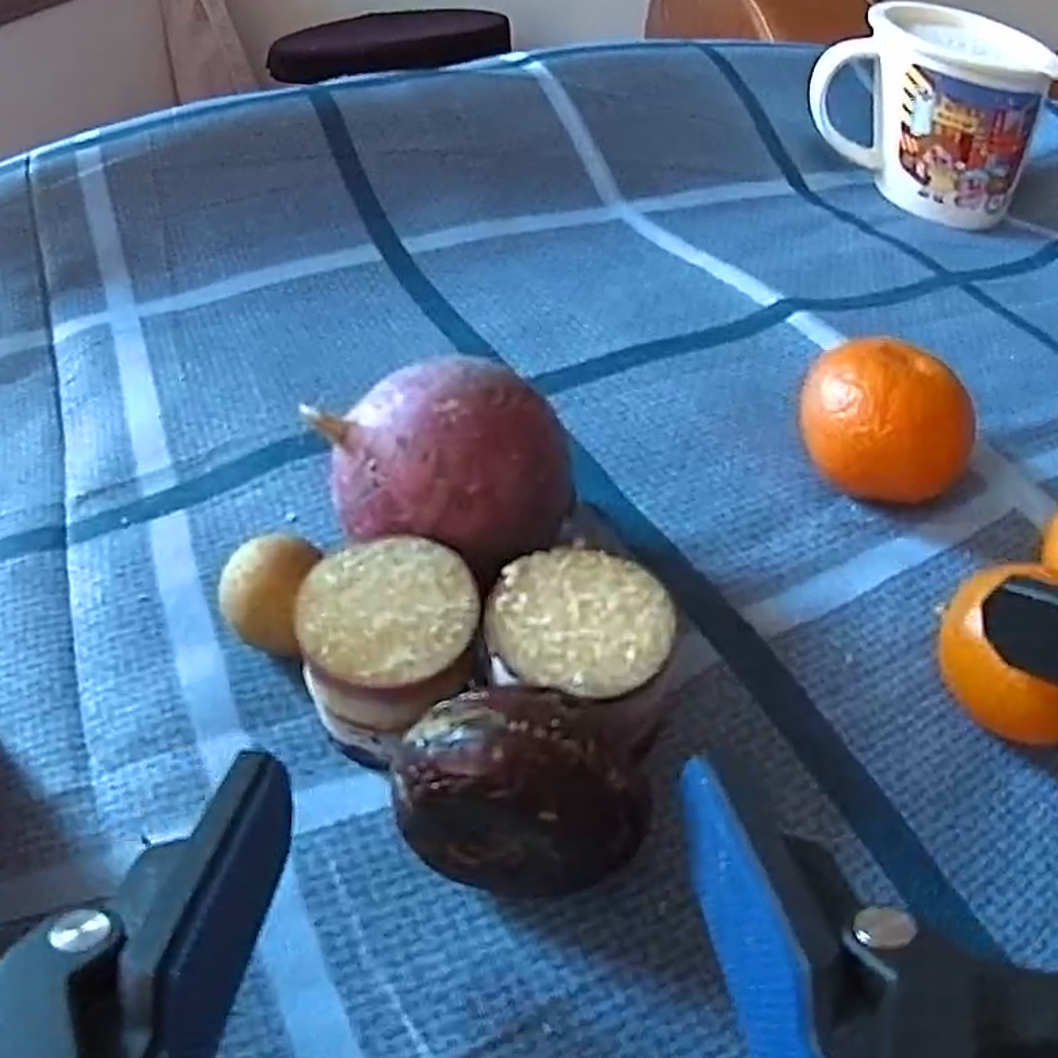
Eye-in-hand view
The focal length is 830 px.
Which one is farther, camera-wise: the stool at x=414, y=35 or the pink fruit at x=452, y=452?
Comparing the stool at x=414, y=35 with the pink fruit at x=452, y=452, the object at greater depth is the stool.
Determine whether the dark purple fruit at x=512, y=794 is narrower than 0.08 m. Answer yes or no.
Yes
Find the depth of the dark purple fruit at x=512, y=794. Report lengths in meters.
The image puts the dark purple fruit at x=512, y=794 at a depth of 0.112 m.
